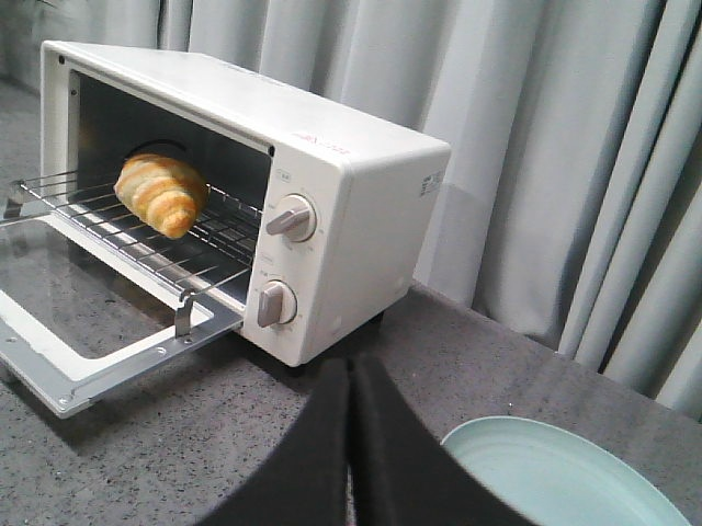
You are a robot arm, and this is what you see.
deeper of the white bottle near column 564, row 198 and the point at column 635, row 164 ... not in the image
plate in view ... yes
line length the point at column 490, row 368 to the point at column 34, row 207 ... 19.9 in
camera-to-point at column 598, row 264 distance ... 23.8 in
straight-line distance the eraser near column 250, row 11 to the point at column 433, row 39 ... not in frame
